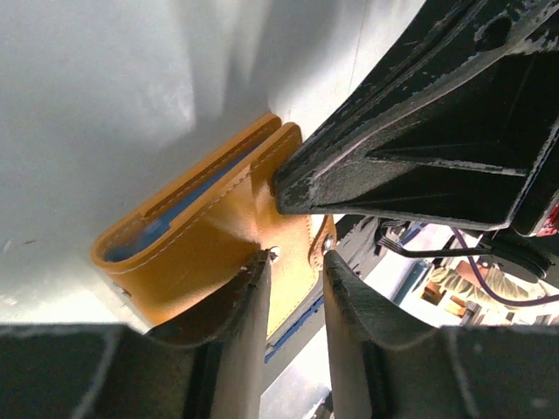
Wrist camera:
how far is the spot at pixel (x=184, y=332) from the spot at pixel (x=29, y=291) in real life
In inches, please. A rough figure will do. 2 inches
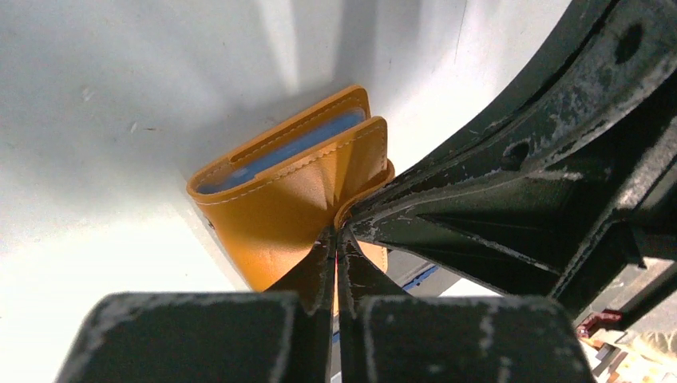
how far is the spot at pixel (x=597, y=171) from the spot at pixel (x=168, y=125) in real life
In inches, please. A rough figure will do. 5 inches
